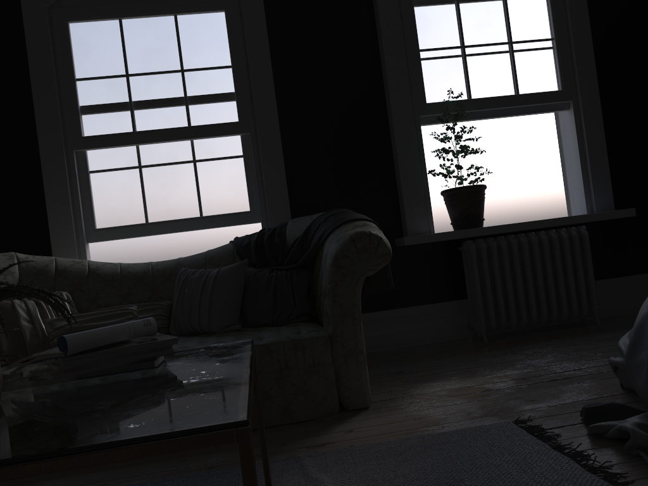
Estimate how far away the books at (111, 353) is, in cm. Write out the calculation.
Edges: (60, 363), (178, 339)
Physical span: about 36.1 cm
Apparent span = sqrt((178 - 60)^2 + (363 - 339)^2) = 120 px
Focal length: about 560 px
Distance = focal length * physical span / apparent span = 560 * 36.1 / 120 = 168.5 cm
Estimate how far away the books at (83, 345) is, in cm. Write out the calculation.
Edges: (14, 367), (156, 328)
Physical span: about 44.0 cm
Apparent span = sqrt((156 - 14)^2 + (367 - 328)^2) = 147 px
Distance = focal length * physical span / apparent span = 560 * 44.0 / 147 = 167.6 cm
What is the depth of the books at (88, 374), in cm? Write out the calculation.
Edges: (27, 376), (166, 363)
Physical span: about 41.7 cm
Apparent span = sqrt((166 - 27)^2 + (376 - 363)^2) = 140 px
Distance = focal length * physical span / apparent span = 560 * 41.7 / 140 = 166.8 cm
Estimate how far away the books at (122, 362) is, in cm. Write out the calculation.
Edges: (58, 369), (171, 354)
Physical span: about 34.6 cm
Apparent span = sqrt((171 - 58)^2 + (369 - 354)^2) = 114 px
Distance = focal length * physical span / apparent span = 560 * 34.6 / 114 = 170.0 cm
